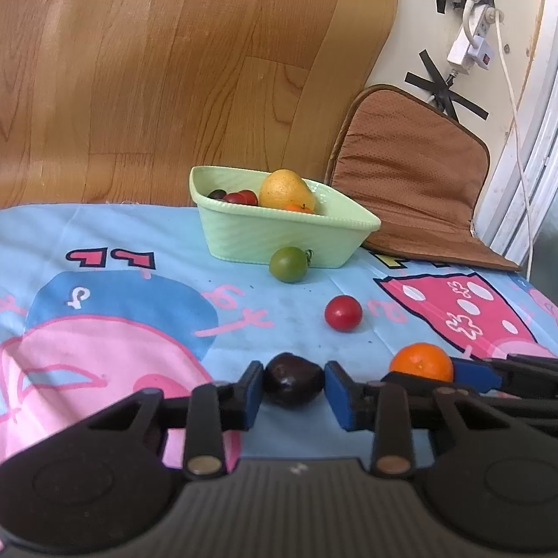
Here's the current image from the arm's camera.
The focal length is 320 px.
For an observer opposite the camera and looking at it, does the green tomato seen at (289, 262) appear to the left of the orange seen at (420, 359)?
No.
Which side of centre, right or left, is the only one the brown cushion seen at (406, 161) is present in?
Right.
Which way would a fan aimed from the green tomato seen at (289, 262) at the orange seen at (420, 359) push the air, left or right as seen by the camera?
Right.
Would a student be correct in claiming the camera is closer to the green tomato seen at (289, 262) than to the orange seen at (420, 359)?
No.
